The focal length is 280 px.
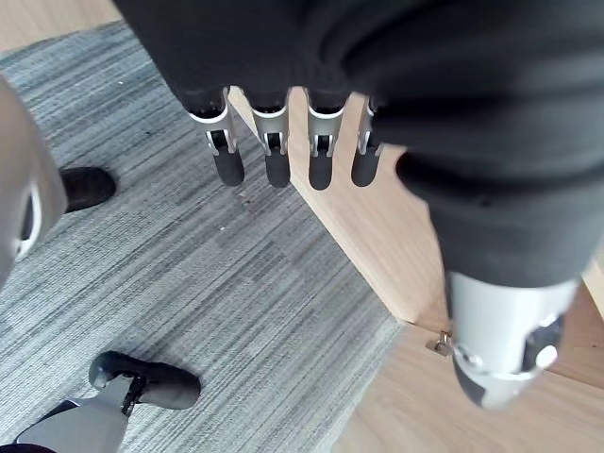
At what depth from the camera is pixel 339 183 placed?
620mm

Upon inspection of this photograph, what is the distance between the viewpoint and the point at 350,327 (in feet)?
2.227

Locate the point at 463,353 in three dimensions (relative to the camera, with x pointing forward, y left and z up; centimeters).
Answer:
(6.5, -3.5, -2.7)

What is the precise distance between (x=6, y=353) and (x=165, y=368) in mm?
240

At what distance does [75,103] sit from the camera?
50.1 centimetres

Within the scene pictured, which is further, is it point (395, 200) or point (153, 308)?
point (395, 200)

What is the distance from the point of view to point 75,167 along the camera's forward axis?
495 mm

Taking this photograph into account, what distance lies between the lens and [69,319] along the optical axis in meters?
0.482

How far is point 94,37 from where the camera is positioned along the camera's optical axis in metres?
0.514

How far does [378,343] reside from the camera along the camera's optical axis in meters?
0.708

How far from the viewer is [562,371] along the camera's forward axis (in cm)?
40.1

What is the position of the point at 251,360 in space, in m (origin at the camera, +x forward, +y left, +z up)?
(0.590, 0.122, -0.259)

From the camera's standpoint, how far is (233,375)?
0.575 m

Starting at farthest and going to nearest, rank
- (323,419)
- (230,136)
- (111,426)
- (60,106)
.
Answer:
(323,419) → (60,106) → (111,426) → (230,136)

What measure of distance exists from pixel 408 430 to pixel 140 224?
1.989 ft

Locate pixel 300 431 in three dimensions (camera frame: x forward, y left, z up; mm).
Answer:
(622, 22, -428)

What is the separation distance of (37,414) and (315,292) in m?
0.523

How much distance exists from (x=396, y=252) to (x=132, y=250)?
548 millimetres

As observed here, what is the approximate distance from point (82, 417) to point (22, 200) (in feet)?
0.908

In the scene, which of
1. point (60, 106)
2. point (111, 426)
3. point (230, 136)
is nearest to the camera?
point (230, 136)

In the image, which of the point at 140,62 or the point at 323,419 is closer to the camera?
the point at 140,62

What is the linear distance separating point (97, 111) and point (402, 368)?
76.8cm

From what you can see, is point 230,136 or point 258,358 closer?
point 230,136
